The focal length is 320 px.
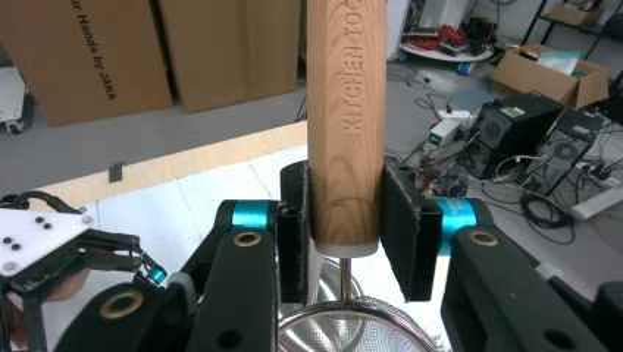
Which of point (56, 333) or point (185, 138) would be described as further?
point (185, 138)

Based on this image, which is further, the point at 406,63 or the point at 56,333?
the point at 406,63

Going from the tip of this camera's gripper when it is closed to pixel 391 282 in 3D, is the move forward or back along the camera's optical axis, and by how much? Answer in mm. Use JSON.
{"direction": "forward", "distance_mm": 322}

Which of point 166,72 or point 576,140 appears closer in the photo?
point 576,140

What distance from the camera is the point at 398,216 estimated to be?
0.09 m

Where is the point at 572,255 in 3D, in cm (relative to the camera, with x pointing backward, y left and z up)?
(-135.0, -111.4, -34.4)

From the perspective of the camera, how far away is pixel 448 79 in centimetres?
264.9

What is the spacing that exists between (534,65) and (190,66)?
7.539 feet

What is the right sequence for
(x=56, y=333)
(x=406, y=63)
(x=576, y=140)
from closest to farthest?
(x=56, y=333), (x=576, y=140), (x=406, y=63)

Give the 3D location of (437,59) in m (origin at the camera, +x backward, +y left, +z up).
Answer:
(-2.936, -1.164, 1.074)

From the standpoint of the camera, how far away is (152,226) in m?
0.48

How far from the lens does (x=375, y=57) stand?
0.09 m

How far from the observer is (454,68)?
2.85 metres

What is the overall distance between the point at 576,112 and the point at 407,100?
992 mm

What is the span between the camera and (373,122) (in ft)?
0.31

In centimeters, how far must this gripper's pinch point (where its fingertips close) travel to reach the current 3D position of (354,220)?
1.8

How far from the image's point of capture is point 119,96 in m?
1.74

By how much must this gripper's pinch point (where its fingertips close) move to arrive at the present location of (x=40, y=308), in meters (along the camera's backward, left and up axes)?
(-0.136, 0.221, -0.098)

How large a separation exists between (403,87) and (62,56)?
2.13 metres

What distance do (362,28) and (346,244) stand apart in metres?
0.06

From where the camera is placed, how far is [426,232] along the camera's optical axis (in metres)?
0.07

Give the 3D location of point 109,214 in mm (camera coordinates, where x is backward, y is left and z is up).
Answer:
(-486, 308, -60)

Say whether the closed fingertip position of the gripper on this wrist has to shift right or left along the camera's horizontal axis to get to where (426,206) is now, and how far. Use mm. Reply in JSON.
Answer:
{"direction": "right", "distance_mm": 19}

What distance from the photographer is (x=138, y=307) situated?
5.2cm

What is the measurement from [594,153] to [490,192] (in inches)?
30.84

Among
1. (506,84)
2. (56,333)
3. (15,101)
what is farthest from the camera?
(506,84)

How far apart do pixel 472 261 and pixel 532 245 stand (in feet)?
5.36
